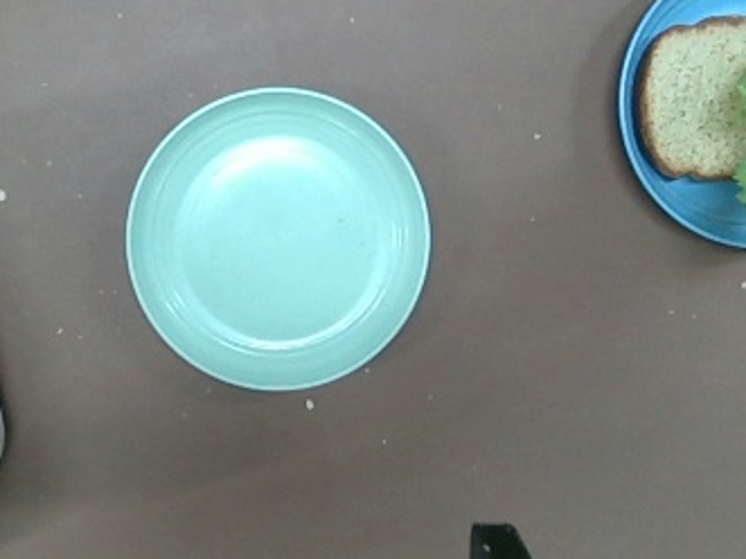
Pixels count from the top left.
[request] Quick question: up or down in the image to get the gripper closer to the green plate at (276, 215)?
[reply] Up.
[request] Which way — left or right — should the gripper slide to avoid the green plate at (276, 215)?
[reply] Left.
